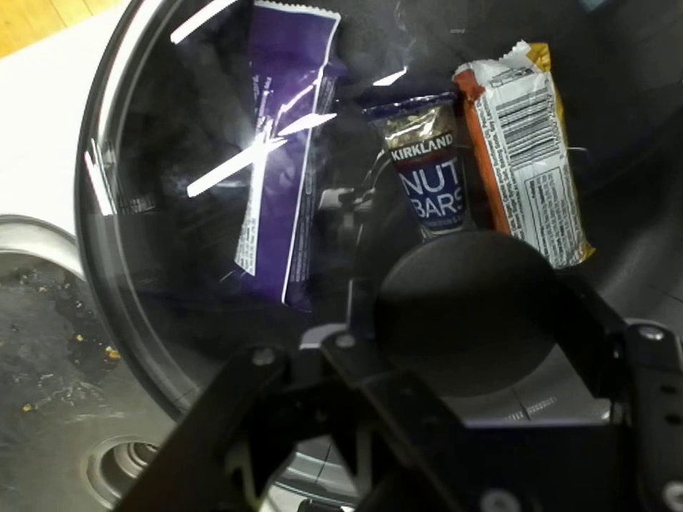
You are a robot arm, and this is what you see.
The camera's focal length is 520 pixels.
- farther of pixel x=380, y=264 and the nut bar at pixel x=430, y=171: Pixel x=380, y=264.
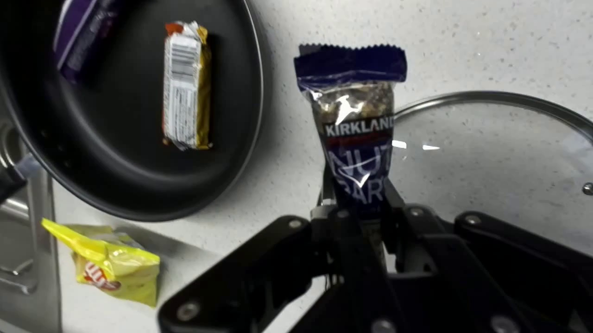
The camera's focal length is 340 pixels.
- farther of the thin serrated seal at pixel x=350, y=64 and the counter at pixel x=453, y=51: The counter.
